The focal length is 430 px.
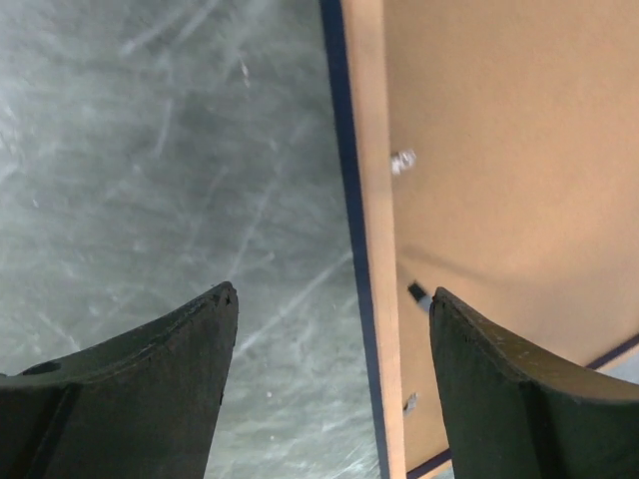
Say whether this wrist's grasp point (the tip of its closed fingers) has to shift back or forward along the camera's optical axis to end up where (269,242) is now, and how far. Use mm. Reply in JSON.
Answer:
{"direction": "forward", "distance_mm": 50}

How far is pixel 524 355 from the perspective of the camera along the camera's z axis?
84mm

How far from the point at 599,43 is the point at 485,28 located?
0.075 metres

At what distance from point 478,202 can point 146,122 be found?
165 millimetres

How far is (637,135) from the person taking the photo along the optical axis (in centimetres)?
25.5

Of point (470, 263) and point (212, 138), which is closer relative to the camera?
point (212, 138)

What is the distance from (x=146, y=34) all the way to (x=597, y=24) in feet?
0.653

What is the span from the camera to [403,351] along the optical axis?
10.76 inches

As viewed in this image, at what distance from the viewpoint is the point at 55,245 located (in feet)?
0.533

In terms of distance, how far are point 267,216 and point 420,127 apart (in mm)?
78

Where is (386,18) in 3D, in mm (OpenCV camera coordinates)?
(25, -81, 156)

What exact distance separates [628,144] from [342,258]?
0.198 metres

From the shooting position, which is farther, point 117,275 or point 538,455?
point 117,275

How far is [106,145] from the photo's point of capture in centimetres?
15.1

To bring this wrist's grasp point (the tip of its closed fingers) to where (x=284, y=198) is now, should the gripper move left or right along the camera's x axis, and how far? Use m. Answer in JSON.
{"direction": "left", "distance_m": 0.020}

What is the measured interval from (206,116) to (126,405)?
11.0 cm

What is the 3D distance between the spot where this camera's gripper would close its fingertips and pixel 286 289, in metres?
0.073

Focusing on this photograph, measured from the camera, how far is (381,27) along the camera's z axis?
0.148 meters

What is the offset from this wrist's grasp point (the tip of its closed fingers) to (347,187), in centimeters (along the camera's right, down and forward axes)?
(0.8, -4.3, 5.1)

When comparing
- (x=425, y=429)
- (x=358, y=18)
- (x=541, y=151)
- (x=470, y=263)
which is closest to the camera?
(x=358, y=18)

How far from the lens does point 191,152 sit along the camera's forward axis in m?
0.164

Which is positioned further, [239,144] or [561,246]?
[561,246]

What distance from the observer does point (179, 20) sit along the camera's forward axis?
140 millimetres

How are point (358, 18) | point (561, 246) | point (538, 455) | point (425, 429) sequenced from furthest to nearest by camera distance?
point (425, 429)
point (561, 246)
point (358, 18)
point (538, 455)

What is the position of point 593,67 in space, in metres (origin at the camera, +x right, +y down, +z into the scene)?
(0.140, -0.088, 0.208)

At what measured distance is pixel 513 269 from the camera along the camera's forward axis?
0.276m

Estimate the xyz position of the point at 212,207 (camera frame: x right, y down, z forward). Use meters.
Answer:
(-0.043, -0.013, 0.179)
